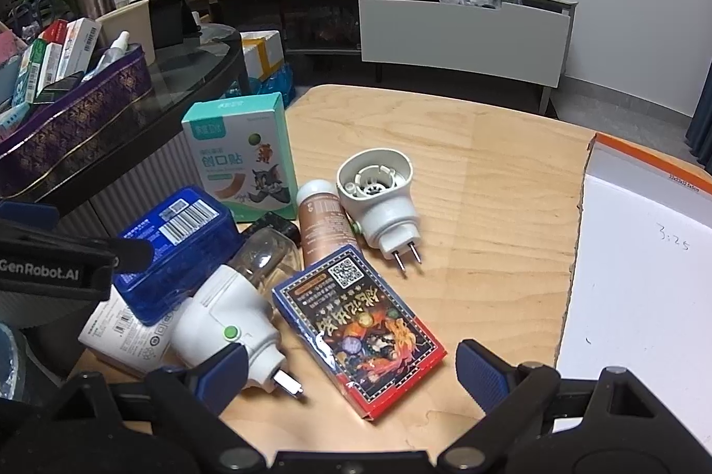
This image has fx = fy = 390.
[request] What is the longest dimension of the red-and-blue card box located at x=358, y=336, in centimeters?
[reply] Estimated 9.1 centimeters.
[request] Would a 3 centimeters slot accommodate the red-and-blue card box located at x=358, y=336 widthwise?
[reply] no
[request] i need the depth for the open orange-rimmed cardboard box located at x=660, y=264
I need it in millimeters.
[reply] Roughly 251 millimeters from the viewpoint.
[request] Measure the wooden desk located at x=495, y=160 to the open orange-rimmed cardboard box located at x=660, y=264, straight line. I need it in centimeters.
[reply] I get 19.0 centimeters.
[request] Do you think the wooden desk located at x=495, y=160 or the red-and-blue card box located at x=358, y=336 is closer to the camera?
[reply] The red-and-blue card box is closest.
